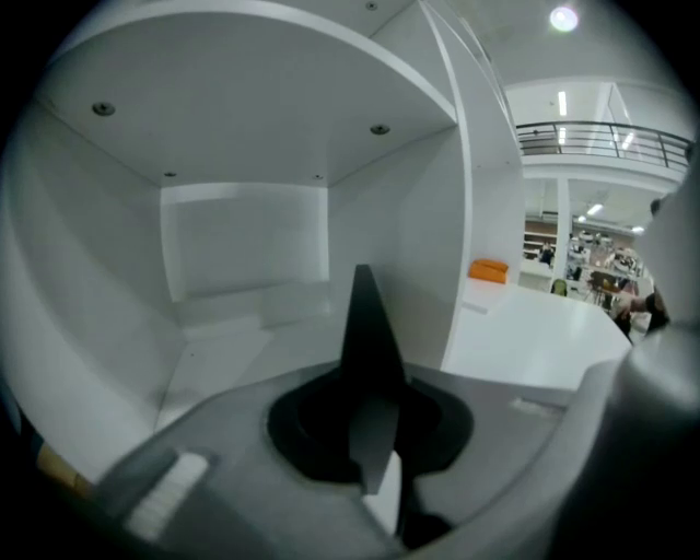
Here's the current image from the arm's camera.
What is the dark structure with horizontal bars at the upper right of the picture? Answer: It is a railing along an upper level.
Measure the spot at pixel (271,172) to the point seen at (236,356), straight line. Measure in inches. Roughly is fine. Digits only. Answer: 9
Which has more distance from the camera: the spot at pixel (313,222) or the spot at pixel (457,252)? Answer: spot at pixel (313,222)
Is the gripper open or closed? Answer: The gripper looks closed, with its dark fingers together.
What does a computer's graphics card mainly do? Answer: It processes and produces the images shown on the screen.
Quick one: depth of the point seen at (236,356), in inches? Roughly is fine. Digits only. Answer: 7
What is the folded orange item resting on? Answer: A white surface
